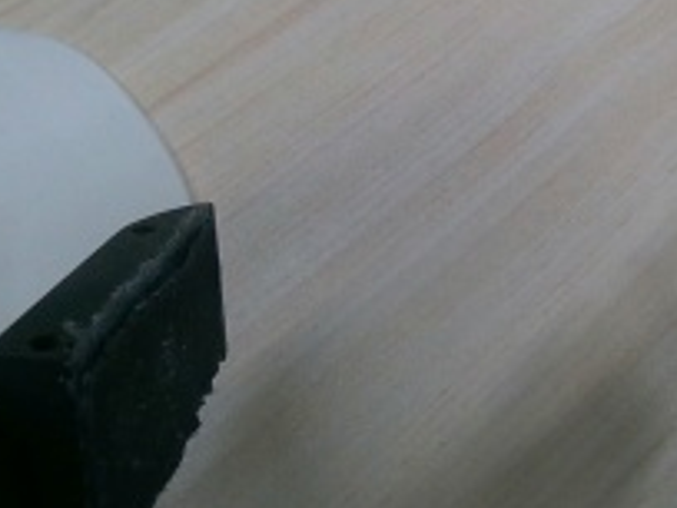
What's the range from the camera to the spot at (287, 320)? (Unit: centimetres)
Around 12.6 cm
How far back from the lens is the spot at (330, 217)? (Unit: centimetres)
Around 13.2 cm
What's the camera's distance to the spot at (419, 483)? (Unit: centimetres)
Around 11.6 cm
